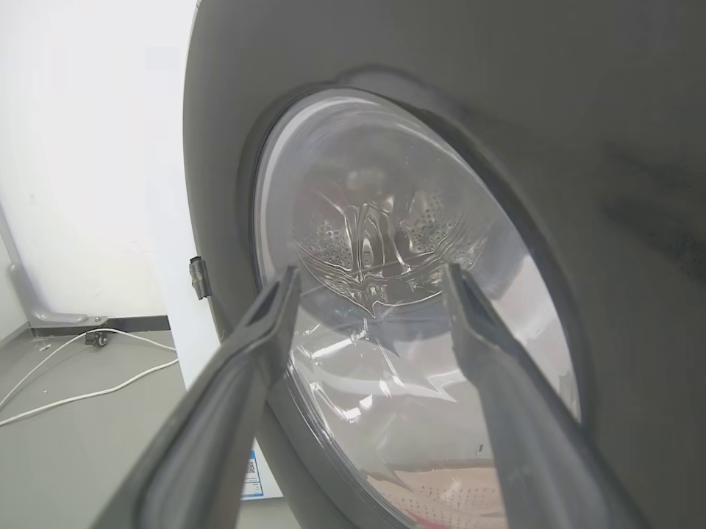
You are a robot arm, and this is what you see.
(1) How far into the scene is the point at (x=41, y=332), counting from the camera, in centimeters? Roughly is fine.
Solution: Its depth is about 112 cm.
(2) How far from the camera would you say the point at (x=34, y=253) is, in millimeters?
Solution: The point at (x=34, y=253) sits about 1042 mm away.
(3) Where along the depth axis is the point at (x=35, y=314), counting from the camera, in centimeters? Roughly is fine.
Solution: That's 108 cm.
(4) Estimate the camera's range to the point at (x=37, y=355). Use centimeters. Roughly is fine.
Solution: About 107 cm from the camera.
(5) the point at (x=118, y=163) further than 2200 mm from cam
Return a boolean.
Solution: false
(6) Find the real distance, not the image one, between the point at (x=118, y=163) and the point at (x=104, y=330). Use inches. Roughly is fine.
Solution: They're about 20 in apart.
